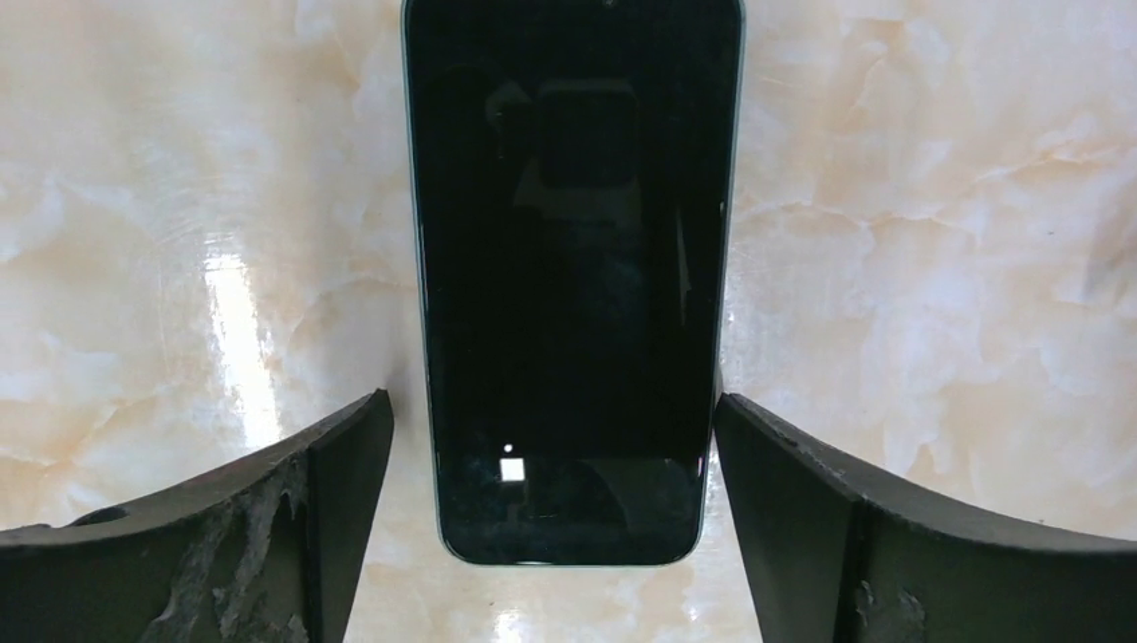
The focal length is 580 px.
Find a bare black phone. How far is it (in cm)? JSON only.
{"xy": [570, 268], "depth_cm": 13.7}
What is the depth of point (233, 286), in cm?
14.1
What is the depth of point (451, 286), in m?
0.137
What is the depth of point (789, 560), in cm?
10.2
